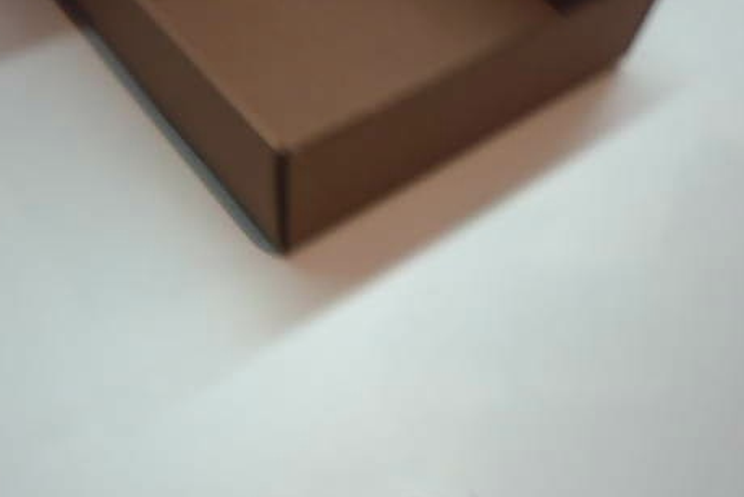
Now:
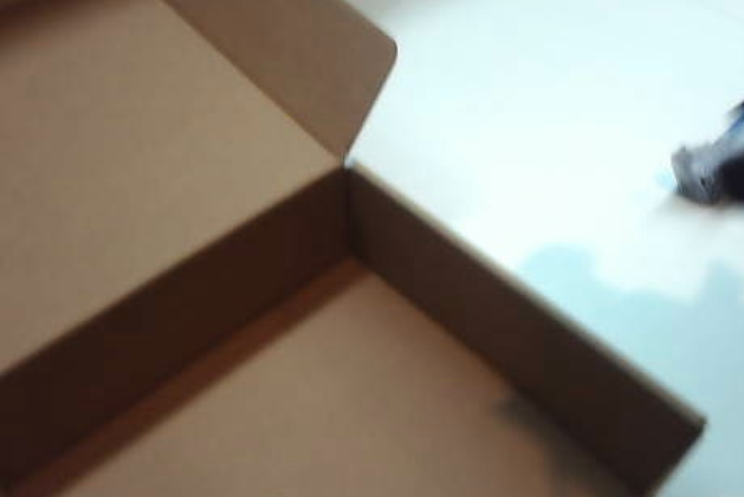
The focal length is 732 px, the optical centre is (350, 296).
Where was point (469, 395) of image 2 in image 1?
out of view
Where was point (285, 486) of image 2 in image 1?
[316, 13]
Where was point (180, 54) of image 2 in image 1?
out of view
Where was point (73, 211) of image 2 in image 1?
out of view
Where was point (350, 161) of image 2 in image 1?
out of view
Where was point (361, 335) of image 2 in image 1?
out of view
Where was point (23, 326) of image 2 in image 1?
out of view
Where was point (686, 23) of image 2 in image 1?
out of view
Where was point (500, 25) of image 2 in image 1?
out of view
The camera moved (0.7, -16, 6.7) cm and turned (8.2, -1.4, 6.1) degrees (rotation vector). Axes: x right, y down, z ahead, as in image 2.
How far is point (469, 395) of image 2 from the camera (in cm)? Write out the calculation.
In image 1: out of view, so can't triangulate
Estimated depth ≈ 33.2 cm
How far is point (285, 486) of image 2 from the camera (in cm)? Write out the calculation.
In image 1: (316, 13)
Lens distortion: small
Corrected for the turn = (316, 13) rotated by (-8.2, 1.4, -6.1) degrees = (312, 132)
Parallax in y = 132 − 486 = -354 px
Pixels from centre = 132 − 296 = -164 px
Depth = (focal length × move down − pixels from centre × move ahead) ÷ parallax = (732 × (-16) − (-164) × 6.7) ÷ (-354) = (-11712 − (-1098.8)) ÷ (-354) = -10613.2 ÷ (-354) = 30.0 cm
